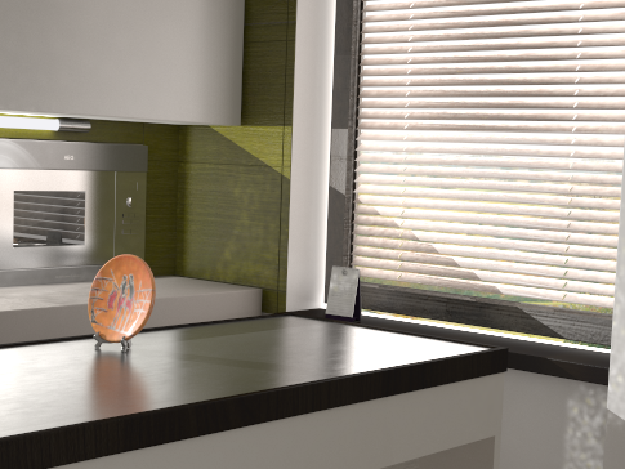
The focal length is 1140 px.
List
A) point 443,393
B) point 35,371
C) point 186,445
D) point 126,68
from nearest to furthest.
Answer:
point 186,445 < point 35,371 < point 443,393 < point 126,68

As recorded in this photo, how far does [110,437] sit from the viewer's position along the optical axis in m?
1.70

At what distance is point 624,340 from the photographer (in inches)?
113

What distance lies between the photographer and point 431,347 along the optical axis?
2501 mm

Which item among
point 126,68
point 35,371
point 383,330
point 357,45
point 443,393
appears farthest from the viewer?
point 357,45

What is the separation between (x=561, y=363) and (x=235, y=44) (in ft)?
5.18

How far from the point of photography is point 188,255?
414cm

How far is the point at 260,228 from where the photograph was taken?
3.89m

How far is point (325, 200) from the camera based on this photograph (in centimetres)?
393

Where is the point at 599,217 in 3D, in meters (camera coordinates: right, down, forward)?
(0.82, -0.05, 3.25)

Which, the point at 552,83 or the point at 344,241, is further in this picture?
the point at 344,241

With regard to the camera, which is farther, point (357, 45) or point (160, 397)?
point (357, 45)

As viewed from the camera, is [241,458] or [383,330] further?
[383,330]

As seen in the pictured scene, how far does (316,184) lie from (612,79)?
1103mm

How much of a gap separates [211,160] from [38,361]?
194cm

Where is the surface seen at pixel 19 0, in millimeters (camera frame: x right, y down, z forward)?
(-817, -653, 3246)

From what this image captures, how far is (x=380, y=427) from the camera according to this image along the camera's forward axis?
219 cm

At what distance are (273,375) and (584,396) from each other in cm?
128

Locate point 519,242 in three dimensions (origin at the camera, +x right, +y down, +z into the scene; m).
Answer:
(0.63, 0.03, 3.44)

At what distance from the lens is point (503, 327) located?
3.43 metres

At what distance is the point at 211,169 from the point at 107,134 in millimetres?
380

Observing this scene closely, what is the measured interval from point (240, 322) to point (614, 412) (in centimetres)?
99

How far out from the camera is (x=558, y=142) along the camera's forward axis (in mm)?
3329
